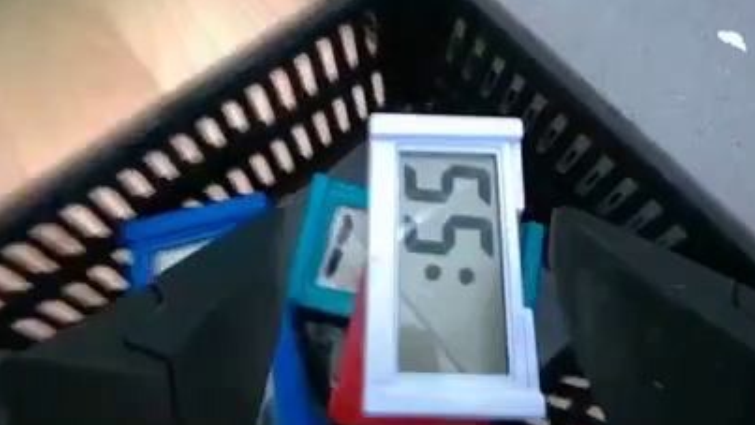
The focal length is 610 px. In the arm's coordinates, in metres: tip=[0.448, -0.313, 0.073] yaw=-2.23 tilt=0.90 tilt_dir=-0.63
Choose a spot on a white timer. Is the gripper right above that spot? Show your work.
White timer: pixel (441, 255)
Where the gripper would land: (412, 267)
Offset right in the image ≈ 0.006 m
Offset up in the image ≈ 0.002 m
Image right, in the arm's axes = (cos(yaw), sin(yaw)) = (cos(-2.23), sin(-2.23)) = (-0.612, -0.790)
Image up, in the arm's axes = (-sin(yaw), cos(yaw)) = (0.790, -0.612)
Move = offset right · image right + offset up · image up = 0.006 · (-0.612, -0.790) + 0.002 · (0.790, -0.612) = (-0.002, -0.006) m
Goal = tip + move = (0.448, -0.313) + (-0.002, -0.006) = (0.446, -0.319) m
Length of the move = √((-0.002)² + (-0.006)²) = 0.006 m
Lined up (within 0.02 m)? 0.006 < 0.02, so yes
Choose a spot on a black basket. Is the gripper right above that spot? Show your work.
Black basket: pixel (300, 87)
Where the gripper would land: (412, 267)
Offset right in the image ≈ -0.026 m
Offset up in the image ≈ 0.047 m
Image right, in the arm's axes = (cos(yaw), sin(yaw)) = (cos(-2.23), sin(-2.23)) = (-0.612, -0.790)
Image up, in the arm's axes = (-sin(yaw), cos(yaw)) = (0.790, -0.612)
Move = offset right · image right + offset up · image up = -0.026 · (-0.612, -0.790) + 0.047 · (0.790, -0.612) = (0.053, -0.008) m
Goal = tip + move = (0.448, -0.313) + (0.053, -0.008) = (0.501, -0.321) m
Length of the move = √(0.053² + (-0.008)²) = 0.054 m
Lined up (within 0.02 m)? 0.054 ≥ 0.02, so no
